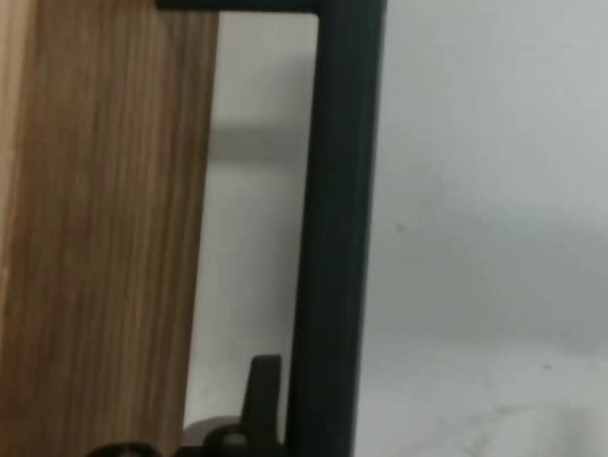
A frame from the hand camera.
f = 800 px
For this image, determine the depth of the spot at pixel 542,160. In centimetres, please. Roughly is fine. Depth: 24 centimetres.
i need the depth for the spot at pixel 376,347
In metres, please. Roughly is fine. Depth: 0.25 metres.
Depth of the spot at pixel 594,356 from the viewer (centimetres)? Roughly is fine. 24 centimetres, roughly.
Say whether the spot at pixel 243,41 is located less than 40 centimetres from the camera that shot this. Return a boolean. true
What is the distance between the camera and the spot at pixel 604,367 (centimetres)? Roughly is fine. 24 centimetres, roughly.
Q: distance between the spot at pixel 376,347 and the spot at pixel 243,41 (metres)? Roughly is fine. Around 0.11 metres.
